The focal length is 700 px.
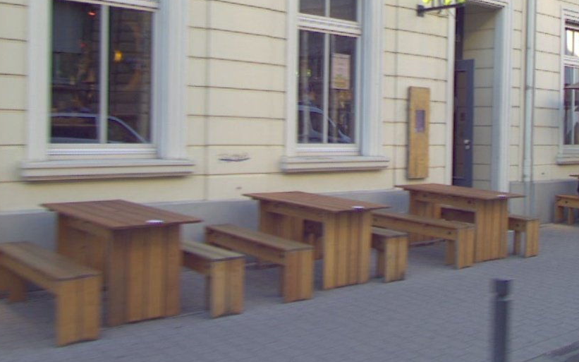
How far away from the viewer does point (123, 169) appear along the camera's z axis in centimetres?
679

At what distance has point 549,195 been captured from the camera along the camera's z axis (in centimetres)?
1128

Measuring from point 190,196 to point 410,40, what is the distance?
12.5ft

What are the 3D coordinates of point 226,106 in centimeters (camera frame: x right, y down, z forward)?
(-68, -77, 755)

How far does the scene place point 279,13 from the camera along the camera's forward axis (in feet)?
26.1

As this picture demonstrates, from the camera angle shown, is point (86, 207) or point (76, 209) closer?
point (76, 209)

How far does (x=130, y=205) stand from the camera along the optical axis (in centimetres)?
658

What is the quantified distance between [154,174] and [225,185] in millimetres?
854

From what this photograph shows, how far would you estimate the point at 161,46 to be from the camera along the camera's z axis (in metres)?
7.23

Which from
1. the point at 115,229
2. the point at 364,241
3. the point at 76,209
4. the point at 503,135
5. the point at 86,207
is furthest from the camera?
the point at 503,135

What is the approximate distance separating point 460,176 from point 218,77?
433 cm

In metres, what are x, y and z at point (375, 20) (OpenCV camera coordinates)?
(1.13, -2.01, 8.96)

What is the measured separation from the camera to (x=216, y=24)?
741 centimetres

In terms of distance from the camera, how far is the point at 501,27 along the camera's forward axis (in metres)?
10.7

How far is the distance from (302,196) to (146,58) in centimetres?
224

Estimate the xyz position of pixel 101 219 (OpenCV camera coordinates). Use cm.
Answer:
(-137, 26, 522)

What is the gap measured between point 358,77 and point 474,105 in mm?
1978

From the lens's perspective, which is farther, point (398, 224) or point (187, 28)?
point (398, 224)

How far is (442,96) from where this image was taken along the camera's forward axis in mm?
9805

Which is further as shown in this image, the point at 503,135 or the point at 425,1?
the point at 503,135

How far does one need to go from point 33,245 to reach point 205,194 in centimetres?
184

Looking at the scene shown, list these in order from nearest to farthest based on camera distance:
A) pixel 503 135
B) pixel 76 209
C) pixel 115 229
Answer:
pixel 115 229 < pixel 76 209 < pixel 503 135

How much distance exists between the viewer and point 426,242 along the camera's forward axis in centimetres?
909
